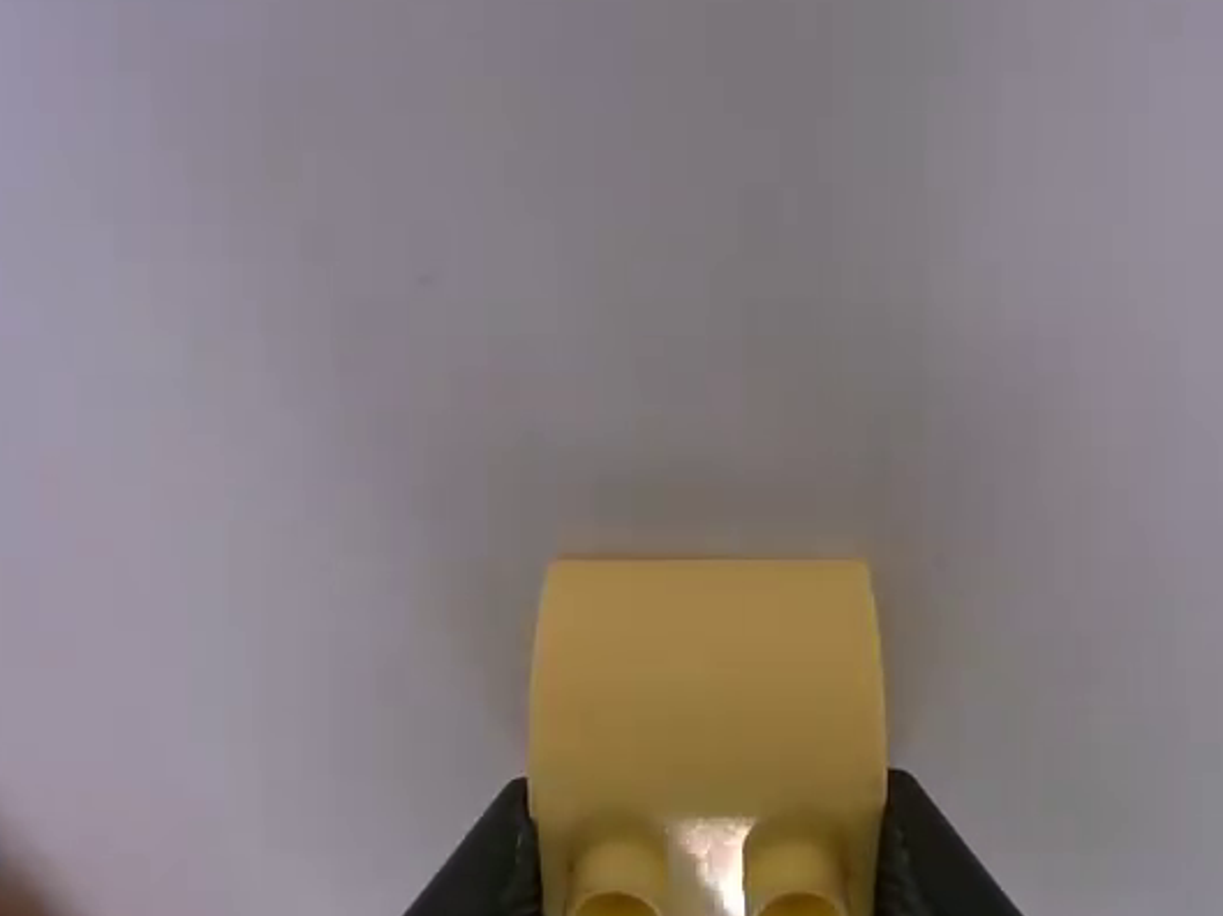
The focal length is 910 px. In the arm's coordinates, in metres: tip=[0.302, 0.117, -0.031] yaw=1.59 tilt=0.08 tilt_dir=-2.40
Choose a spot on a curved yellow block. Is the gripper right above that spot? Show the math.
Curved yellow block: pixel (706, 695)
Spot straight below the gripper: (714, 826)
Offset right in the picture ~ -0.001 m
Offset up in the picture ~ 0.021 m
Picture right, in the arm's axes = (cos(yaw), sin(yaw)) = (cos(1.59), sin(1.59)) = (-0.019, 1.000)
Picture up, in the arm's axes = (-sin(yaw), cos(yaw)) = (-1.000, -0.019)
Move = offset right * picture right + offset up * picture up = -0.001 * (-0.019, 1.000) + 0.021 * (-1.000, -0.019) = (-0.021, -0.001) m
Goal = tip + move = (0.302, 0.117) + (-0.021, -0.001) = (0.281, 0.116) m
Distance to move = sqrt((-0.021)**2 + (-0.001)**2) = 0.021 m
Lined up (within 0.02 m)? 0.021 >= 0.02, so no
